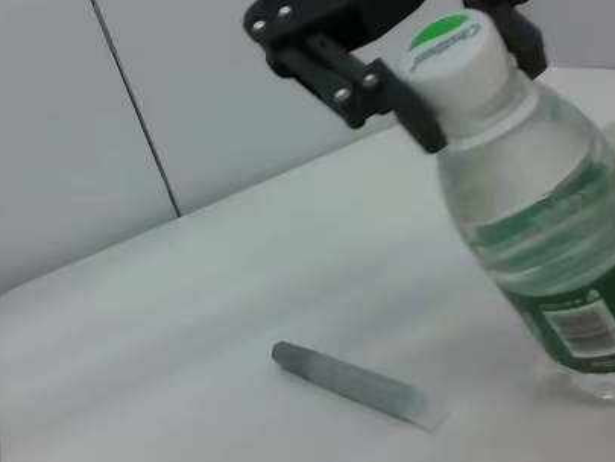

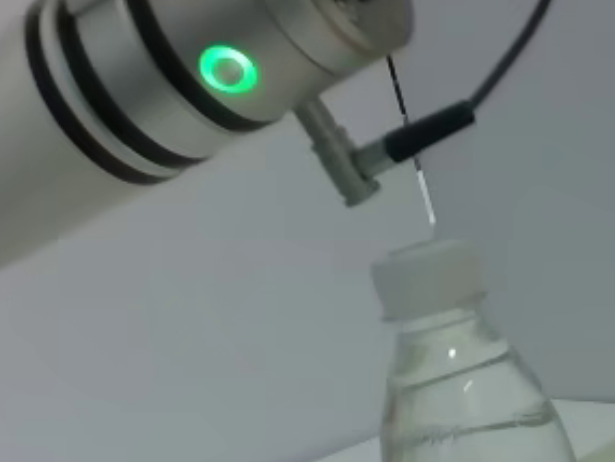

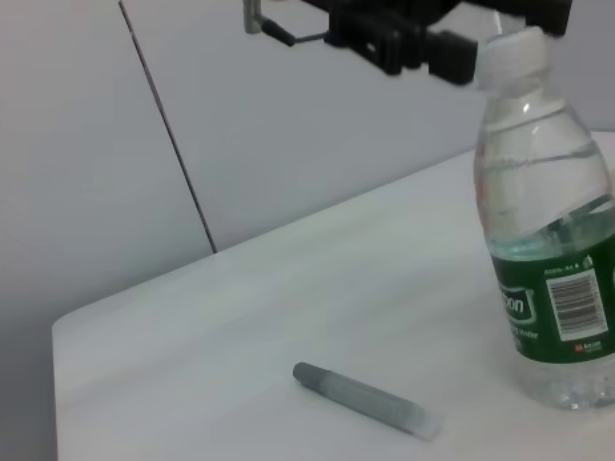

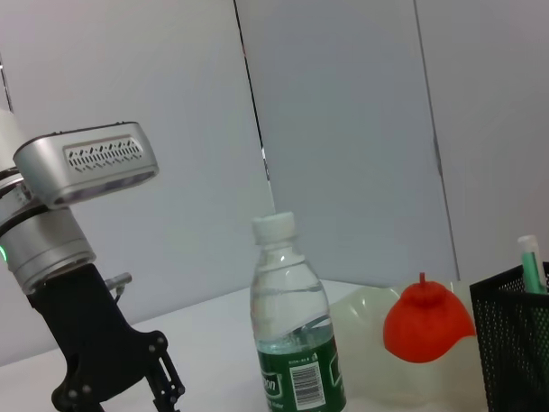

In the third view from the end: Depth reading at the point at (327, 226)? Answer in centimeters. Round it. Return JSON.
{"estimate_cm": 98}
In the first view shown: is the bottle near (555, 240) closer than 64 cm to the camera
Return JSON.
{"estimate": true}
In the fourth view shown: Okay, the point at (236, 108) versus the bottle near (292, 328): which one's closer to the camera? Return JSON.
{"estimate": "bottle near (292, 328)"}
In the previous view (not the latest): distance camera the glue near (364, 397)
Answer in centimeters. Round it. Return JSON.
{"estimate_cm": 45}
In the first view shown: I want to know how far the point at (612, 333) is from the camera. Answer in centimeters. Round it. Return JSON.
{"estimate_cm": 37}
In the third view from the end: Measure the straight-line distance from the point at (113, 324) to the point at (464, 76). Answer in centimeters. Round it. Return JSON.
{"estimate_cm": 30}
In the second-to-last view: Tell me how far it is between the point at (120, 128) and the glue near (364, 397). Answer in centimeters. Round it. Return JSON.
{"estimate_cm": 50}
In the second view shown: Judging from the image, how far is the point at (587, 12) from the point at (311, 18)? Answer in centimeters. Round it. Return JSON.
{"estimate_cm": 48}
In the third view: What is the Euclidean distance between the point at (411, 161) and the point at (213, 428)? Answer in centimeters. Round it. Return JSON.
{"estimate_cm": 53}
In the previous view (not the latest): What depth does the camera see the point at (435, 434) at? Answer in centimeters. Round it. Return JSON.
{"estimate_cm": 40}
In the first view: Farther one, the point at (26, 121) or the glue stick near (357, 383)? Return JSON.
{"estimate": "point at (26, 121)"}
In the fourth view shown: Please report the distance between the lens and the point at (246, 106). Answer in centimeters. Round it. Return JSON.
{"estimate_cm": 100}
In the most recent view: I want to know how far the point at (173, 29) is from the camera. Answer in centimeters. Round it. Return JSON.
{"estimate_cm": 94}
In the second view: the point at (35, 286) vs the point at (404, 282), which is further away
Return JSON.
{"estimate": "point at (35, 286)"}
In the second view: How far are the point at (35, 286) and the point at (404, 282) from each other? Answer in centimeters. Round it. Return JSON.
{"estimate_cm": 55}
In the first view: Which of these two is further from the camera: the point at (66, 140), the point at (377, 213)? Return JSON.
{"estimate": "point at (66, 140)"}
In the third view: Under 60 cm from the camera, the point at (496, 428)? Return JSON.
{"estimate": true}
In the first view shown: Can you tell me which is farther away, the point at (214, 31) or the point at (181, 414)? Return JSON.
{"estimate": "point at (214, 31)"}
